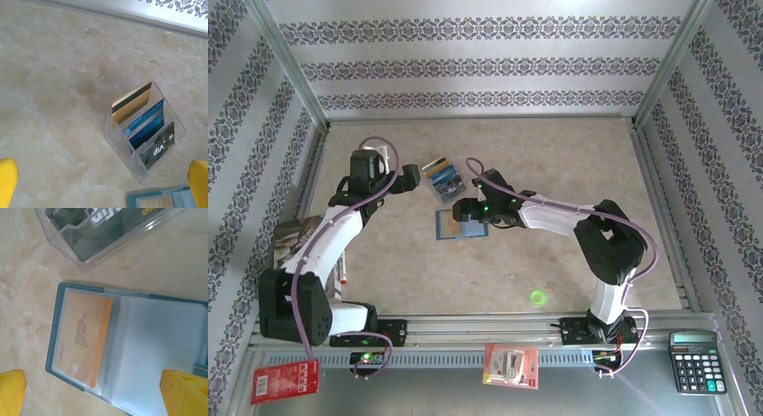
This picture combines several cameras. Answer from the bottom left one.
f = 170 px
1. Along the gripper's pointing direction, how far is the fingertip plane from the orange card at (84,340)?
0.069 m
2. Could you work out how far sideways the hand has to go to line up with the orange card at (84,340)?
0.008 m to the left
